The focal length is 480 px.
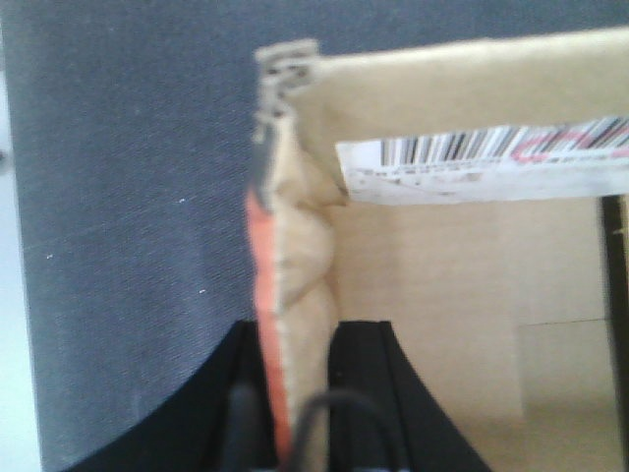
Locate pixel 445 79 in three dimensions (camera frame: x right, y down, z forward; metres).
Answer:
(0.023, -0.022, 0.079)

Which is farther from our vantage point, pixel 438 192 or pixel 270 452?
pixel 438 192

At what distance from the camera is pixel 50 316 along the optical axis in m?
0.278

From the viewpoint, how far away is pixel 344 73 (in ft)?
0.256

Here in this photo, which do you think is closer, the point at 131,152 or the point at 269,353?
the point at 269,353

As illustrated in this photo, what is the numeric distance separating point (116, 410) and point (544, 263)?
23.9 centimetres

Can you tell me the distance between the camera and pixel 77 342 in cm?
27.4

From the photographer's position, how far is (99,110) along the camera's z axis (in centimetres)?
27.5

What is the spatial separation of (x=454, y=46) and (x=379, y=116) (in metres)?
0.019

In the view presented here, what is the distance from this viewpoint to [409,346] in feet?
0.798

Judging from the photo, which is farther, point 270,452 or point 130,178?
point 130,178

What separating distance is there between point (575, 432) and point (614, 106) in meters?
0.213

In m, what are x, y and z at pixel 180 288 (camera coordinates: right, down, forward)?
(-0.067, 0.041, 0.266)

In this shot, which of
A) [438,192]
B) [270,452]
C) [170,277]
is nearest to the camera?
[270,452]

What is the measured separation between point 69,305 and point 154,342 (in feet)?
0.179

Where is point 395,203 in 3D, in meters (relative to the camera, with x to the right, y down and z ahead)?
(0.043, -0.005, 0.226)

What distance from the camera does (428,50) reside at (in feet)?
0.250

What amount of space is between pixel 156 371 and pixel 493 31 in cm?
25.2

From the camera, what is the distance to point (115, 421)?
0.269m

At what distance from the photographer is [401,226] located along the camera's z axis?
24.1cm

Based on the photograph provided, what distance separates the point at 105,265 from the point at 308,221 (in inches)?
8.27

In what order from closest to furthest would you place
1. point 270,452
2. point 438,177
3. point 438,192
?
point 270,452
point 438,177
point 438,192

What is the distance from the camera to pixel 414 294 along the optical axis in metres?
0.244
